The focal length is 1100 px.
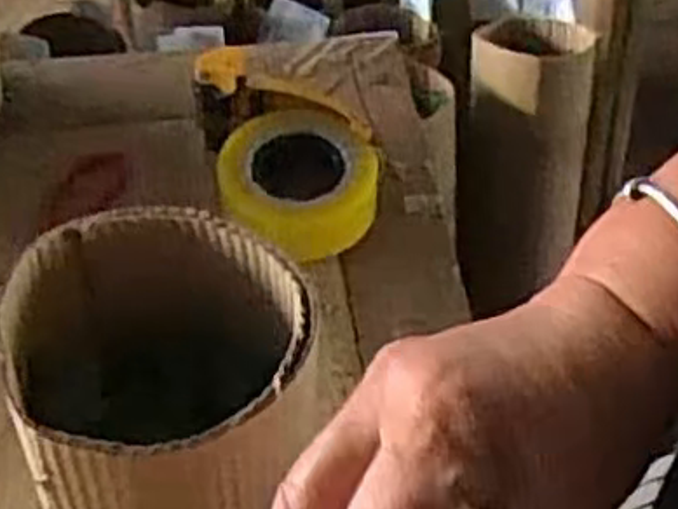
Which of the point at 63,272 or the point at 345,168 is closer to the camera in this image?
the point at 63,272

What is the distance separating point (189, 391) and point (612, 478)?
0.237m

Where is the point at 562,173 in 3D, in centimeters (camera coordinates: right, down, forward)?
(26.3, -9.5, 128.4)

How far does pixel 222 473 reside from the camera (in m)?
0.382

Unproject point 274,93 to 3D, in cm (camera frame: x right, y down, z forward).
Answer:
(-4.9, -12.4, 85.4)

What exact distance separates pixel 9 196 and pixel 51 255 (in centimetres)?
42.8

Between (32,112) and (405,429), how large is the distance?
0.670 meters

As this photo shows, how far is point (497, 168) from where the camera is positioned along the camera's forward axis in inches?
49.75

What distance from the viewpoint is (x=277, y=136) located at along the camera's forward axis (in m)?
0.842

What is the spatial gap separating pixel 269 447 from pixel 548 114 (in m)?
0.911

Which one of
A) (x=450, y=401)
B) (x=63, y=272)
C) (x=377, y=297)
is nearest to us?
(x=450, y=401)

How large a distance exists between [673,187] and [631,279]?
0.115ft

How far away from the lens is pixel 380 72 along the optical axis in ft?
3.094

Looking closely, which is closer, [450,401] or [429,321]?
[450,401]

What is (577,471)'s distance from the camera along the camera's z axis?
11.49 inches

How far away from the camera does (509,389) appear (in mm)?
280

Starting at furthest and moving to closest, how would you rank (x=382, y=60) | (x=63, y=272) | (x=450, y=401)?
1. (x=382, y=60)
2. (x=63, y=272)
3. (x=450, y=401)

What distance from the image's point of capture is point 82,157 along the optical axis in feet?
2.876

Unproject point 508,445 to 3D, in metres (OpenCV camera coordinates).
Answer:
(0.044, 0.049, 0.280)

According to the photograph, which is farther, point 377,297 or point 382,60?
point 382,60

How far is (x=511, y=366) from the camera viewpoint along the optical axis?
285 millimetres

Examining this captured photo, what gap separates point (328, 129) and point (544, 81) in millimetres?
430

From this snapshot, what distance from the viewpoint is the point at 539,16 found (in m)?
1.234
